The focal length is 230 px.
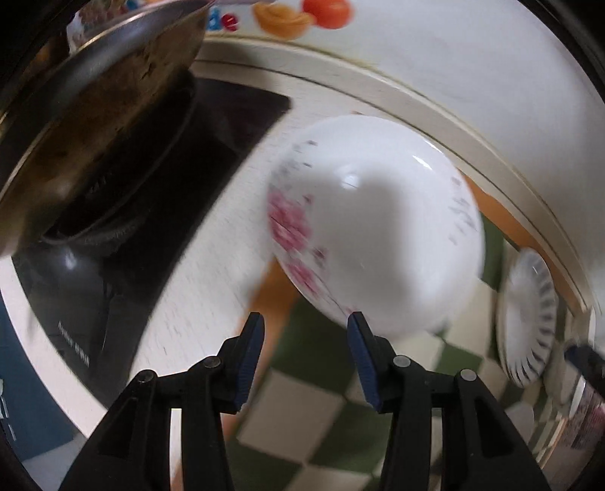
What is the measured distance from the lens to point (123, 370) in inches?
6.07

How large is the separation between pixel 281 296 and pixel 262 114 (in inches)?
8.19

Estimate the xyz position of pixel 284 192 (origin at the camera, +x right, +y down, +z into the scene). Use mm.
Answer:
(-17, -54, 190)

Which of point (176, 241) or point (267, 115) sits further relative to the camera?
point (267, 115)

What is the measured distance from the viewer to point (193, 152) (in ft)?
0.698

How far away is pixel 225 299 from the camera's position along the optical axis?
0.607ft

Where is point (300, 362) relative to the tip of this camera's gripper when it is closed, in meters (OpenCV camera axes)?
(-0.002, 0.053, 0.047)

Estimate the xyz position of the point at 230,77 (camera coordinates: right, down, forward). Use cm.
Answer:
(-10.8, -26.1, 25.1)

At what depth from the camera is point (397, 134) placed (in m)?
0.219

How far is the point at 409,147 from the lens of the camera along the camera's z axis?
0.221m

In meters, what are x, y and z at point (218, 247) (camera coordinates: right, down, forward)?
(-0.076, -0.007, 0.195)

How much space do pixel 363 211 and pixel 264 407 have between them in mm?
202

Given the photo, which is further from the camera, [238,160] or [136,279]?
[238,160]

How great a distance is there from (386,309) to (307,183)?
134mm

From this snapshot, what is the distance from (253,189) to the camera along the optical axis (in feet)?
0.691

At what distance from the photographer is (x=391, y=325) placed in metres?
0.180

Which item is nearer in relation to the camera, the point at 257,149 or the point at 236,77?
the point at 257,149

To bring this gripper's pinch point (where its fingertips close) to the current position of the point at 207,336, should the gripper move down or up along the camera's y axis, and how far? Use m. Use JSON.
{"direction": "down", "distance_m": 0.033}

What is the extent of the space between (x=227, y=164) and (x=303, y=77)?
0.191 metres

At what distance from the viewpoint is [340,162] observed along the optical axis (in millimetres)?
221

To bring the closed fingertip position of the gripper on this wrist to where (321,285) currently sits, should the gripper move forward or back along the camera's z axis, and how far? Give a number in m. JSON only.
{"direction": "forward", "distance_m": 0.055}

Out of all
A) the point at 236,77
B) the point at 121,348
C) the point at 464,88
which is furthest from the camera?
the point at 236,77

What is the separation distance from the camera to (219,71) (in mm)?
255

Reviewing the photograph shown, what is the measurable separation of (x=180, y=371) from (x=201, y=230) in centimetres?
13.0

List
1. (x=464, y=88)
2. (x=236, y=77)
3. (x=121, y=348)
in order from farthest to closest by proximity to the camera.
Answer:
(x=236, y=77)
(x=464, y=88)
(x=121, y=348)

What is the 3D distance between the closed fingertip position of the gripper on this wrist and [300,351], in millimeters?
66

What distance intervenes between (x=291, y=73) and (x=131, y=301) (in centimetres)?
35.6
